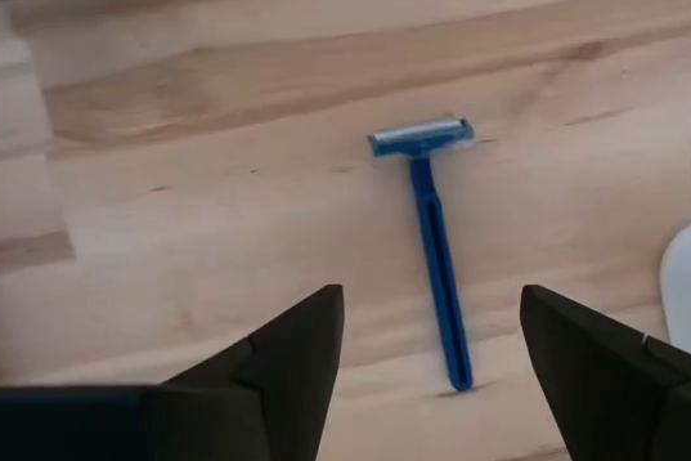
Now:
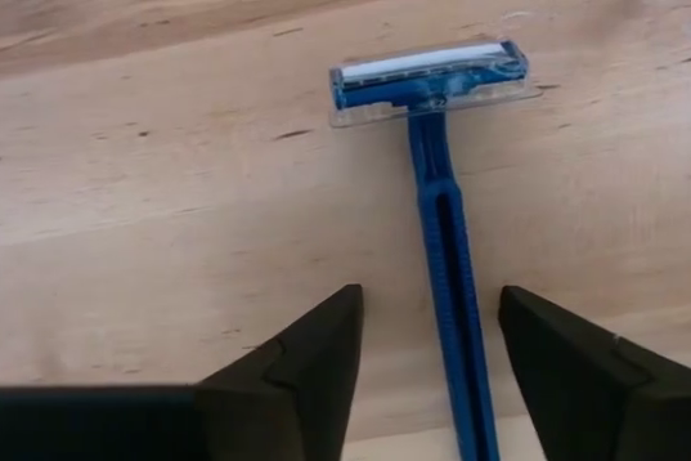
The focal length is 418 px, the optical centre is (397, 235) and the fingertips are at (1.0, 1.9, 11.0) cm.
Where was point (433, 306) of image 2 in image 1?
[426, 269]
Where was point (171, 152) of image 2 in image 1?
[270, 181]
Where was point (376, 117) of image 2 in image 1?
[392, 160]
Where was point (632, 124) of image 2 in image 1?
[536, 160]
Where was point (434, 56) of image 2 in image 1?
[424, 127]
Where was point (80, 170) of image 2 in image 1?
[213, 193]
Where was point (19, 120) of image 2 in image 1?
[177, 165]
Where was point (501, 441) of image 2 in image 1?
[472, 359]
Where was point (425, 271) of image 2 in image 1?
[421, 247]
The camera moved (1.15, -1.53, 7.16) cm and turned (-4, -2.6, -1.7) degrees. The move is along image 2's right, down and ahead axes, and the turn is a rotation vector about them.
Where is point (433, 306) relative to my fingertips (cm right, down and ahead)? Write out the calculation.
Match in image 1: (426, 269)
Lens distortion: small
With the camera's turn undone = (426, 269) rotated by (4, 2.6, 1.7) degrees = (444, 241)
Parallax in y = 241 − 306 = -65 px
Pixels from centre = 241 − 235 = 6 px
Depth = (focal length × move down − pixels from centre × move ahead) ÷ parallax = (418 × (-1.53) − 6 × 7.16) ÷ (-65) = (-639.54 − 42.96) ÷ (-65) = -682.5 ÷ (-65) = 10.5 cm
Right of the camera = (x − centre x) × depth ÷ focal length = (433 − 397) × 10.5 ÷ 418 = 0.9 cm
Down from the camera = (y − centre y) × depth ÷ focal length = (306 − 235) × 10.5 ÷ 418 = 1.8 cm
Offset = (right, down, depth) − fingertips = (0.9, 1.8, 10.5) − (1.0, 1.9, 11.0) = (-0.1, -0.1, -0.5) cm
Between the fingers? yes
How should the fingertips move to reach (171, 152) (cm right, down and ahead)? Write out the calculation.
Match in image 1: (270, 181)
Lens distortion: small
With the camera's turn undone = (270, 181) rotated by (4, 2.6, 1.7) degrees = (291, 148)
Parallax in x = 291 − 171 = 120 px
Pixels from centre = 291 − 397 = -106 px
Depth = (focal length × move right − pixels from centre × move ahead) ÷ parallax = (418 × 1.15 − (-106) × 7.16) ÷ 120 = (480.7 − (-758.96)) ÷ 120 = 1239.66 ÷ 120 = 10.3 cm
Right of the camera = (x − centre x) × depth ÷ focal length = (171 − 397) × 10.3 ÷ 418 = -5.6 cm
Down from the camera = (y − centre y) × depth ÷ focal length = (152 − 235) × 10.3 ÷ 418 = -2.0 cm
Offset = (right, down, depth) − fingertips = (-5.6, -2.0, 10.3) − (1.0, 1.9, 11.0) = (-6.6, -3.9, -0.7) cm
Between the fingers? no
